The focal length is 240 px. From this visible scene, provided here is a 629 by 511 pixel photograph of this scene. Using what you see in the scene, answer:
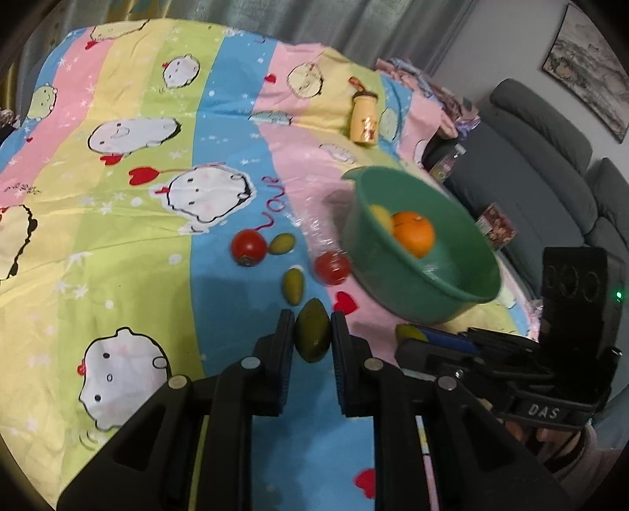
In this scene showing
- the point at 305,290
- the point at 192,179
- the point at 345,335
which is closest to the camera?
the point at 345,335

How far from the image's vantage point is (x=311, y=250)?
0.804 ft

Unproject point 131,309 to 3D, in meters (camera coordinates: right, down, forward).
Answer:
(-0.135, 0.038, 0.136)

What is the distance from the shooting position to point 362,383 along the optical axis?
0.073 meters

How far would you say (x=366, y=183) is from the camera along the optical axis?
25.5cm

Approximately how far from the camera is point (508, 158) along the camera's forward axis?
0.631 m

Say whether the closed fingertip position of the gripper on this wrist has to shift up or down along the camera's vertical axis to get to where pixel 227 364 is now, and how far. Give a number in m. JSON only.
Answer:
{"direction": "down", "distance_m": 0.038}

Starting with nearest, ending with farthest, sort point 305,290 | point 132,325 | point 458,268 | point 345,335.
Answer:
point 345,335 → point 132,325 → point 305,290 → point 458,268

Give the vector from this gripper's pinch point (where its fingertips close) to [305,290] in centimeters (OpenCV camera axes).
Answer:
(-0.9, -0.6, 8.0)

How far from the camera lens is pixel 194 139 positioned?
30.4cm

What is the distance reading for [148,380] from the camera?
112 millimetres

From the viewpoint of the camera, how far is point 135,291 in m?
0.145

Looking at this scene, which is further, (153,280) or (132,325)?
(153,280)

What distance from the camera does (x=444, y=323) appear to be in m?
0.242

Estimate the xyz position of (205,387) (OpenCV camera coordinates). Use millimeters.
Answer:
(-39, 46, 70)

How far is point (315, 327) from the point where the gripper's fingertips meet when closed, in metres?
0.021

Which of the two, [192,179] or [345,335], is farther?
[192,179]

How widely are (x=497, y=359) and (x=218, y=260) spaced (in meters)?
0.239

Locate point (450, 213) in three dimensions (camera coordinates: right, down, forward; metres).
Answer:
(0.192, -0.062, 0.302)

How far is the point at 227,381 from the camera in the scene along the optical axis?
0.067 m

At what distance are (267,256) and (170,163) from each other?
0.187m

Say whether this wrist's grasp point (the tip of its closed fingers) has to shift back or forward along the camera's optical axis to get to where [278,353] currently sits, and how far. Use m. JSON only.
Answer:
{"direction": "back", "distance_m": 0.044}

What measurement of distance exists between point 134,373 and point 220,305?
0.086m

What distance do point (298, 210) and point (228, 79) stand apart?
1.167 feet

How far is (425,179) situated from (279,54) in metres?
0.528

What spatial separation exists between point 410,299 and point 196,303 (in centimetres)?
17.2
